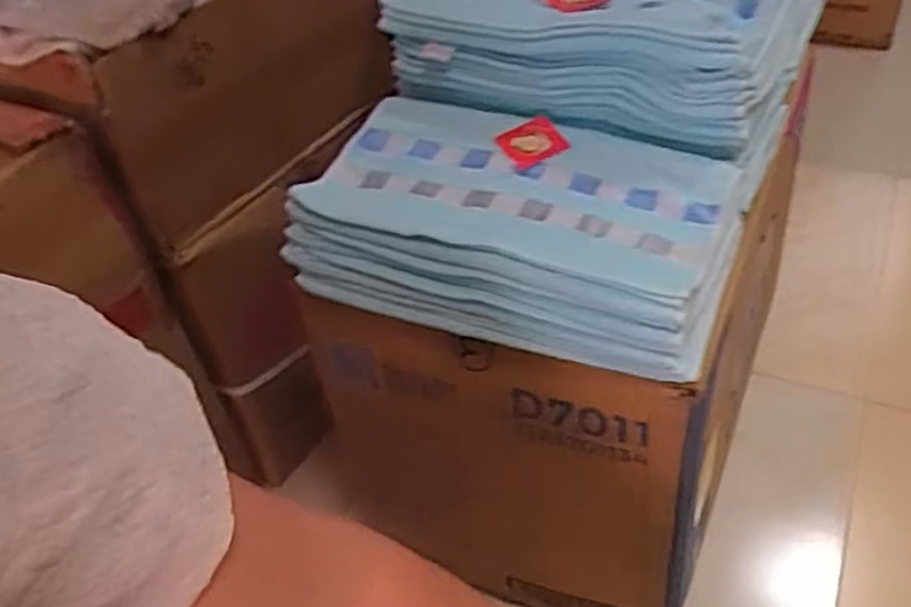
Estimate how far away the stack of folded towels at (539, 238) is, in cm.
66.3
